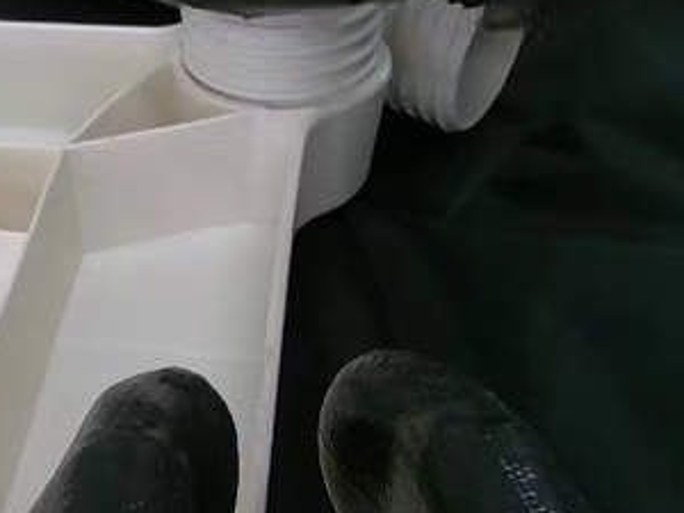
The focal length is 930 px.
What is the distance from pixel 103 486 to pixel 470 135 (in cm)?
25.5

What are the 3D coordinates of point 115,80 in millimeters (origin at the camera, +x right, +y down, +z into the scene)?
(-59, -45, 237)

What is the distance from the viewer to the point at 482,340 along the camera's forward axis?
0.798 ft

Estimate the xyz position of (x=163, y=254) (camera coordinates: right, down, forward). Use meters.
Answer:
(-0.044, 0.000, 0.227)

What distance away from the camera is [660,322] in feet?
0.83

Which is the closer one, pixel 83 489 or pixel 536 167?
pixel 83 489

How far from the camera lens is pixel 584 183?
0.29 metres

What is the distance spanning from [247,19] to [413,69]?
7.3 centimetres

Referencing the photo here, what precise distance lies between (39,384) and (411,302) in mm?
104

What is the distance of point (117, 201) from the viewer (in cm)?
22.3

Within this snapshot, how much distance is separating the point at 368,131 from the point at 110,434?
18.4cm

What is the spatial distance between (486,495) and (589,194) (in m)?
0.23

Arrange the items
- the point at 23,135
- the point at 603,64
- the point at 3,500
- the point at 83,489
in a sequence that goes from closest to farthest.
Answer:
the point at 83,489 → the point at 3,500 → the point at 23,135 → the point at 603,64

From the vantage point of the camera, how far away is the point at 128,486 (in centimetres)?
7.0

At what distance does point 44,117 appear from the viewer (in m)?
0.24

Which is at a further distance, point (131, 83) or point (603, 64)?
point (603, 64)

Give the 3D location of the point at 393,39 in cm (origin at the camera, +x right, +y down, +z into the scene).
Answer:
(1.4, -6.2, 27.8)

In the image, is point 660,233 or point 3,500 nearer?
point 3,500

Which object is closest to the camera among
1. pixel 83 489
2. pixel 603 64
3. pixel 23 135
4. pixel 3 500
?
pixel 83 489

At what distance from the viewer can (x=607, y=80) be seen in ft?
1.12

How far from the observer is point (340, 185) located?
256mm

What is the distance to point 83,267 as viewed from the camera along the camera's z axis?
0.23 m

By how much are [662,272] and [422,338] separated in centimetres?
7.2
